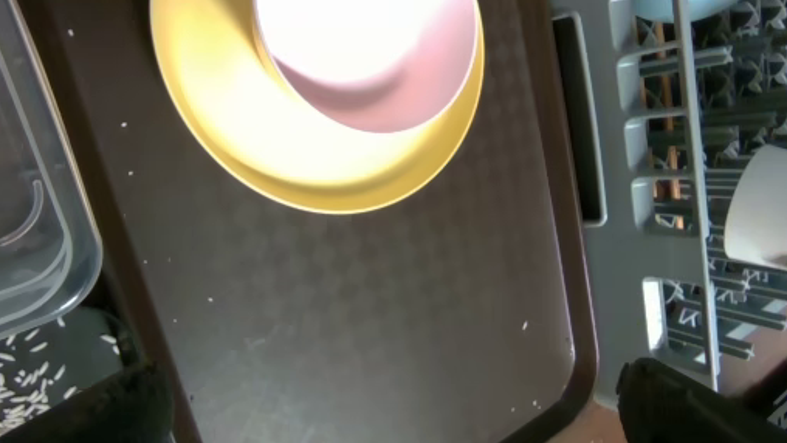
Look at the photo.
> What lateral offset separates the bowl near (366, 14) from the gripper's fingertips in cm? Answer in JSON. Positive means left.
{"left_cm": 1.5}
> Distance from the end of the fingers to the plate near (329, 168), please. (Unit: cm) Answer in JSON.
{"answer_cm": 20.0}
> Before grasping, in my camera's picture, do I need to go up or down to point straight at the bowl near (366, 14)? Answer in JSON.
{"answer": "up"}
